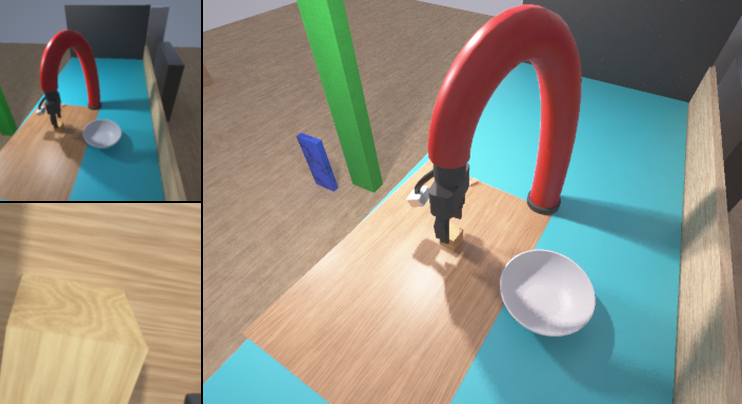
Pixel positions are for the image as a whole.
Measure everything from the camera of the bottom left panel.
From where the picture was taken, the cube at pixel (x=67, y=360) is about 9.0 cm away.
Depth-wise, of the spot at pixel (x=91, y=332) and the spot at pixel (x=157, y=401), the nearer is the spot at pixel (x=91, y=332).
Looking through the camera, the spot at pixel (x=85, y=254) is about 11.8 cm away.
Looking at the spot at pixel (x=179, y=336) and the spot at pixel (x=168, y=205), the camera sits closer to the spot at pixel (x=168, y=205).
